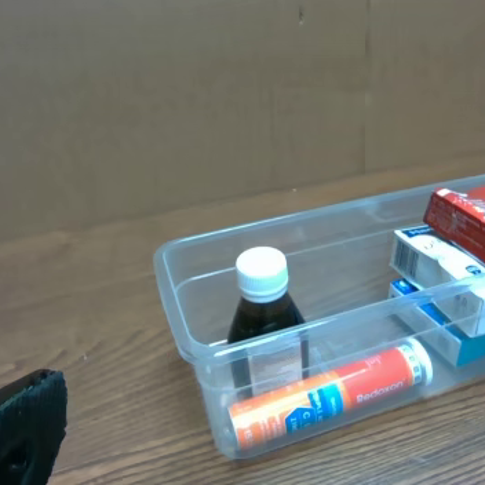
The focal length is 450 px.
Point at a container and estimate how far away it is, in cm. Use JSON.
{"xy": [334, 239], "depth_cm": 37.0}
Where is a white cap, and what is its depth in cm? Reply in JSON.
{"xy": [263, 276], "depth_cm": 25.3}
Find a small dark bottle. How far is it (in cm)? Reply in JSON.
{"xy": [266, 314], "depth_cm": 26.5}
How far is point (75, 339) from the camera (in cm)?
38.5
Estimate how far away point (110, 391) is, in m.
0.330
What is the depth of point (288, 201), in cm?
61.7
